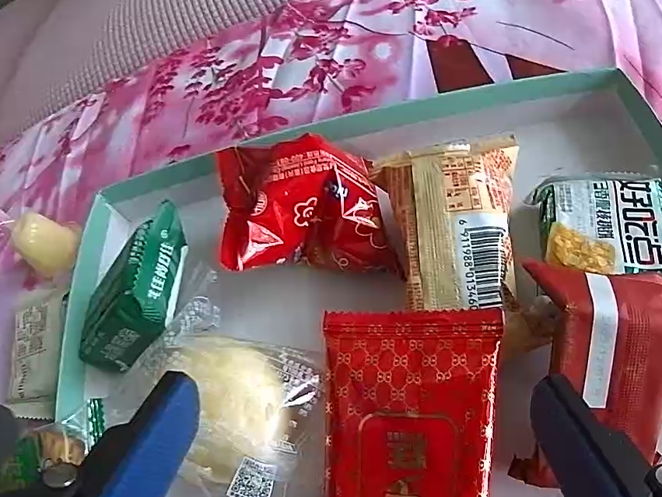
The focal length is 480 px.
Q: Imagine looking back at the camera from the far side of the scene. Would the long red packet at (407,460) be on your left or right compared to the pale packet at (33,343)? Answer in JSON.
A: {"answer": "left"}
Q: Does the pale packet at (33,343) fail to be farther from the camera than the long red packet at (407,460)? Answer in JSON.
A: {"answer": "no"}
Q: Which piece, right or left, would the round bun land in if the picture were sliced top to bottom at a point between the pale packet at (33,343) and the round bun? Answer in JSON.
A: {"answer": "right"}
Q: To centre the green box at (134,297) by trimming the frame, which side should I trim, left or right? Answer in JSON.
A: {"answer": "right"}
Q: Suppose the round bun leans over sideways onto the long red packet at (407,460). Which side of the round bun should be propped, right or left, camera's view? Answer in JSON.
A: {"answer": "right"}
